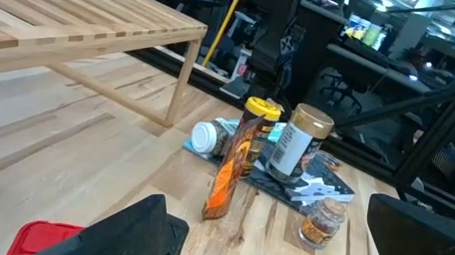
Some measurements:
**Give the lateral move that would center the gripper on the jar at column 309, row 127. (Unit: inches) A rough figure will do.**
My estimate is 4 inches to the right.

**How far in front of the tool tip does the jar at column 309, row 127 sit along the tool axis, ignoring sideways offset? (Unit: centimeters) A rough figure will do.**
Something like 33 centimeters.

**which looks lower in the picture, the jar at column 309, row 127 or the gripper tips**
In the picture, the gripper tips appear lower than the jar at column 309, row 127.

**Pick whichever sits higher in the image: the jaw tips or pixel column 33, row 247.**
In the image, the jaw tips appear higher than pixel column 33, row 247.

